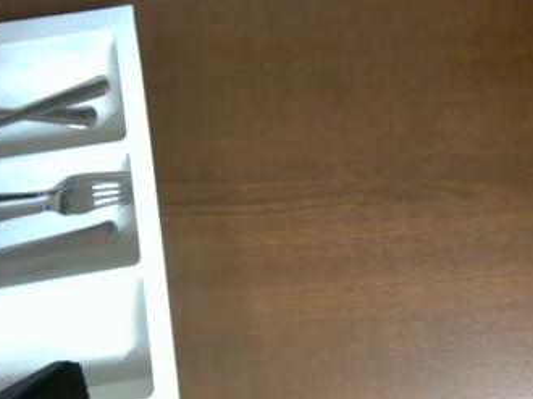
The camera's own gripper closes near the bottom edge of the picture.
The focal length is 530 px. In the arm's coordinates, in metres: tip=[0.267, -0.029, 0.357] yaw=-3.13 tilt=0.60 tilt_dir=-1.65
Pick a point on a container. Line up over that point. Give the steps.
Container: pixel (141, 199)
Spot straight below the gripper: (309, 306)
Offset right in the picture ≈ -0.136 m
Offset up in the picture ≈ 0.086 m
Picture right, in the arm's axes = (cos(yaw), sin(yaw)) = (cos(-3.13), sin(-3.13)) = (-1.000, -0.012)
Picture up, in the arm's axes = (-sin(yaw), cos(yaw)) = (0.012, -1.000)
Move = offset right · picture right + offset up · picture up = -0.136 · (-1.000, -0.012) + 0.086 · (0.012, -1.000) = (0.137, -0.084) m
New position = tip + move = (0.267, -0.029) + (0.137, -0.084) = (0.404, -0.113) m
Distance to move = √(0.137² + (-0.084)²) = 0.161 m
Lined up already (within 0.02 m)? 0.161 ≥ 0.02, so no
